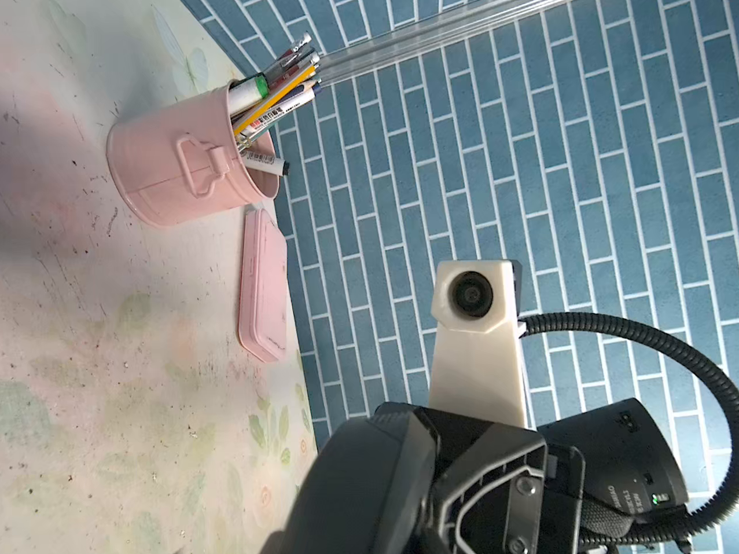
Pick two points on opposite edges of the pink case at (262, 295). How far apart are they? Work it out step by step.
Real span ≈ 19.6 cm
Edges: (261, 360), (265, 210)
Span in the image = √((265 − 261)² + (360 − 210)²) = 150 px
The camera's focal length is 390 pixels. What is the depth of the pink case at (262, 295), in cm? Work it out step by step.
Distance from the camera = focal length × real span ÷ span in the image = 390 × 19.6 ÷ 150 = 51.0 cm
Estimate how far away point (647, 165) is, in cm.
59.6
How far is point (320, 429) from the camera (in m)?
0.750
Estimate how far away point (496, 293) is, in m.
0.165
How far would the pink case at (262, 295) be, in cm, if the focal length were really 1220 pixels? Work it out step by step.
Distance from the camera = focal length × real span ÷ span in the image = 1220 × 19.6 ÷ 150 = 159.4 cm
